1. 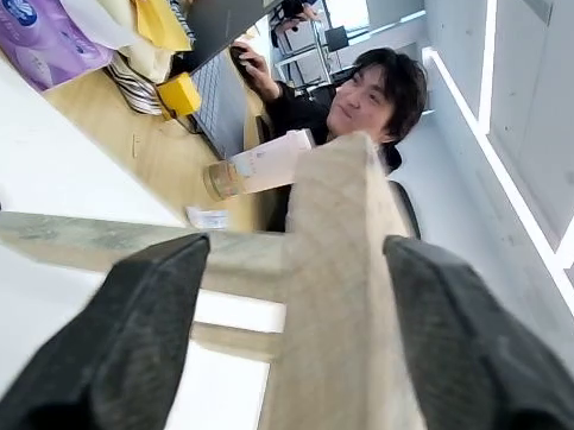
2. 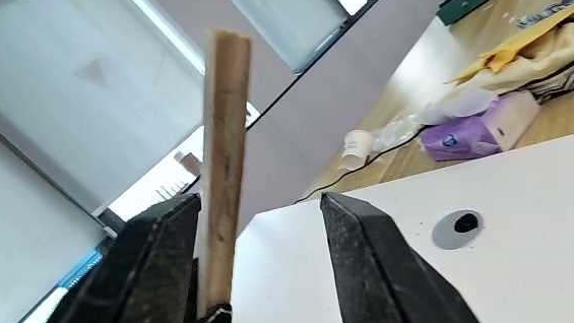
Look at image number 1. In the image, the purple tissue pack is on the left.
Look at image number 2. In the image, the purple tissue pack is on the right.
